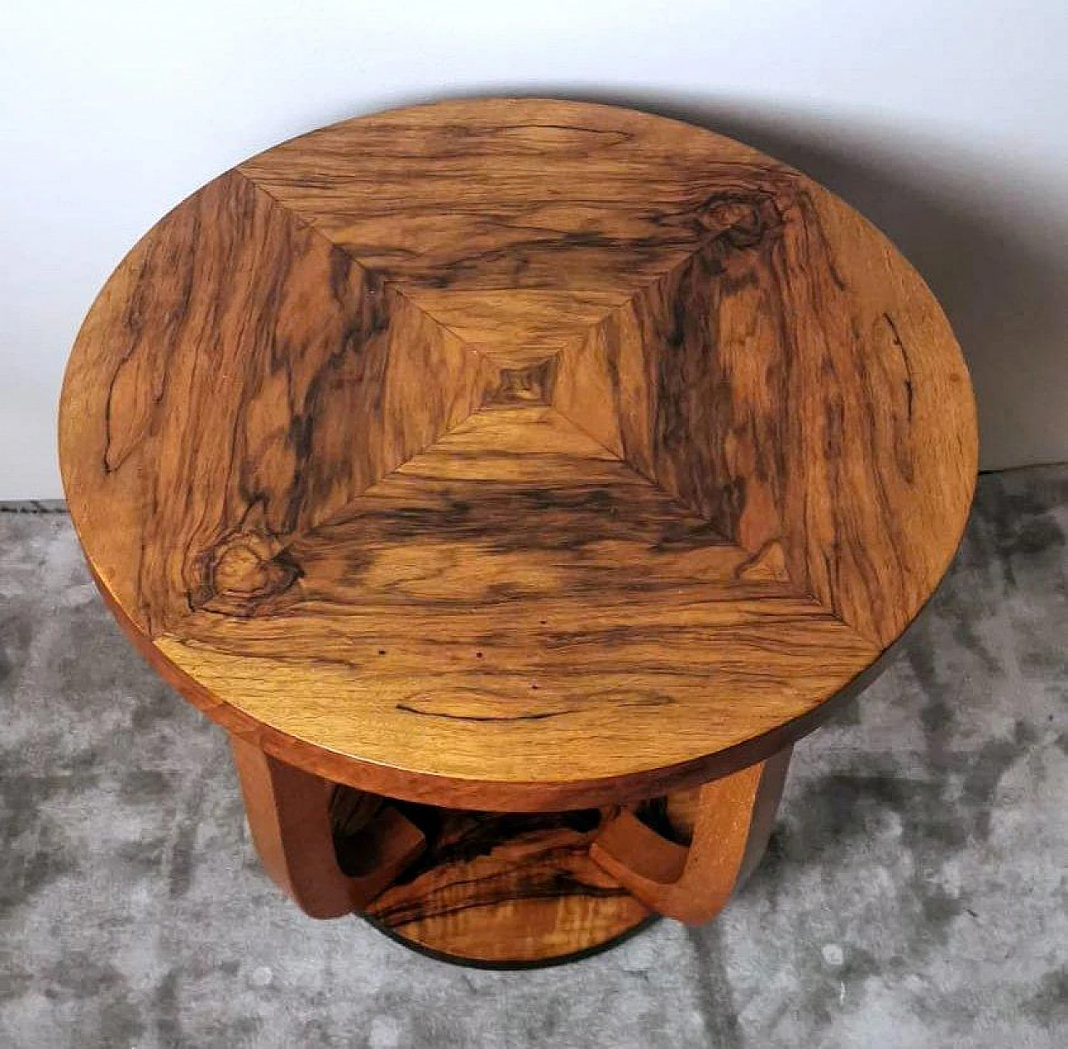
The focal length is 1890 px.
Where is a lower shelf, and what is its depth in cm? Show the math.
Location: (495, 884)
Edges: (338, 851), (652, 915)
Apparent span = √((652 - 338)² + (915 - 851)²) = 320 px
Actual span ≈ 26.2 cm
Distance from the camera = focal length · actual span / apparent span = 1890 · 26.2 / 320 = 154.7 cm
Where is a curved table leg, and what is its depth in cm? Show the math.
Location: (707, 850)
Edges: (626, 889), (788, 765)
Apparent span = √((788 - 626)² + (889 - 765)²) = 204 px
Actual span ≈ 15.0 cm
Distance from the camera = focal length · actual span / apparent span = 1890 · 15.0 / 204 = 139.0 cm
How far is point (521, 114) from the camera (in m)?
1.358
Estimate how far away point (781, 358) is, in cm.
123.0
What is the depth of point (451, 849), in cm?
155.6
